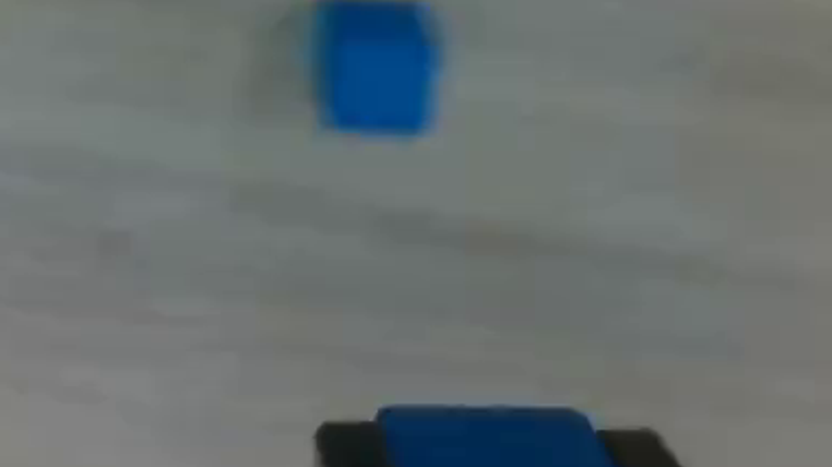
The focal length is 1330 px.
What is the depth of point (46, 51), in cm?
34.1
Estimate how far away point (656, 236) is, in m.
0.366
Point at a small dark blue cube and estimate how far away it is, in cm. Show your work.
Position in the image: (378, 44)
Opposite edges: (315, 65), (440, 65)
Apparent size = 440 − 315 = 125 px
Actual size ≈ 3.0 cm
Depth = focal length × actual size / apparent size = 1330 × 3.0 / 125 = 31.9 cm
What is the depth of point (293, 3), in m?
0.334
